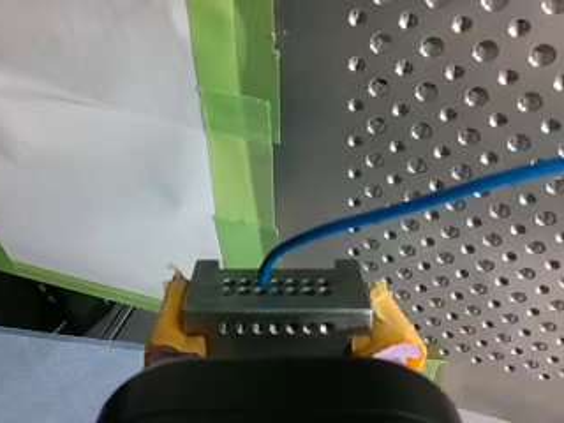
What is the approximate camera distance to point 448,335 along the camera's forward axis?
1.129 feet

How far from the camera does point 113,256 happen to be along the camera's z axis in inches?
16.86

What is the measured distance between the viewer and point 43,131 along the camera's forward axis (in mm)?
359

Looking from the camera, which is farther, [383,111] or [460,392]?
[460,392]

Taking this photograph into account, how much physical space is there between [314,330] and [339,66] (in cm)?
14.5

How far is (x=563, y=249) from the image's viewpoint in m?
0.265

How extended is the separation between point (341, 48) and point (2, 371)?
1.469ft

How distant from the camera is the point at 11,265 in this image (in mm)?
507

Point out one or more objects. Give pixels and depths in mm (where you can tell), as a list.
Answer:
- green tape (238, 159): 296 mm
- thin blue cable (455, 192)

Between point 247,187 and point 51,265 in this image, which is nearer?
point 247,187

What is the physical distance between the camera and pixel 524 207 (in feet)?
0.837

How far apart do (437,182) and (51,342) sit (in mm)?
356

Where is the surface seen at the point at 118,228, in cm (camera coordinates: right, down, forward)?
(-12.3, 1.3, 39.7)

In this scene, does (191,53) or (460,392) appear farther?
(460,392)

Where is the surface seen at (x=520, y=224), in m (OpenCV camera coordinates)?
(0.116, 0.007, 0.263)

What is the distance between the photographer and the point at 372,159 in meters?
0.268

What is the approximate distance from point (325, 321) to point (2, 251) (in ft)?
1.513

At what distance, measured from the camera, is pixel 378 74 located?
0.762 feet
